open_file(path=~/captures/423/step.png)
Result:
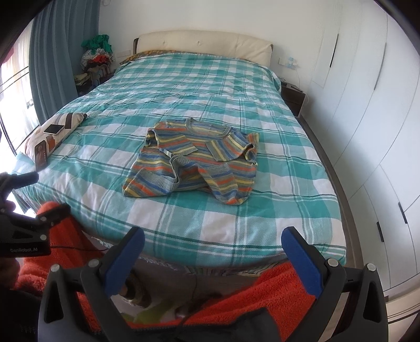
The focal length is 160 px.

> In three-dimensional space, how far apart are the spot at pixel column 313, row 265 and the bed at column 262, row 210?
341 millimeters
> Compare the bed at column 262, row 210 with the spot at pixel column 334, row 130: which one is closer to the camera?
the bed at column 262, row 210
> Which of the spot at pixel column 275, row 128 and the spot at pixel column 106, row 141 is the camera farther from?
the spot at pixel column 275, row 128
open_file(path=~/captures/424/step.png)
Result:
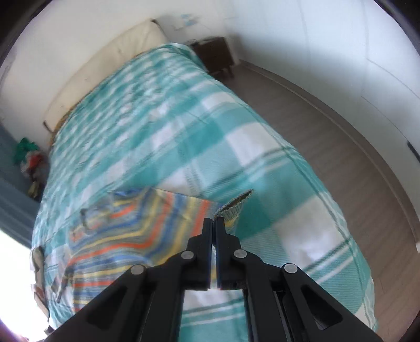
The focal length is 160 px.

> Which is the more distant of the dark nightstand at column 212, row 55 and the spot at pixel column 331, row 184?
the dark nightstand at column 212, row 55
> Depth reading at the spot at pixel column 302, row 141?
834 millimeters
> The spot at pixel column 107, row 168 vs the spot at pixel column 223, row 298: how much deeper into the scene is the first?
284 millimeters
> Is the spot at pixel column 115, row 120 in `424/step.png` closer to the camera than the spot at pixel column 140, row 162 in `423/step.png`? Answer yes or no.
no
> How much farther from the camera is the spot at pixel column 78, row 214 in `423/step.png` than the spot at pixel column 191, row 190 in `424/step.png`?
44 millimeters
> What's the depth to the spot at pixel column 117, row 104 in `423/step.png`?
780 millimeters
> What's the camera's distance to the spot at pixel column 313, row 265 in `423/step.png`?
64 millimeters
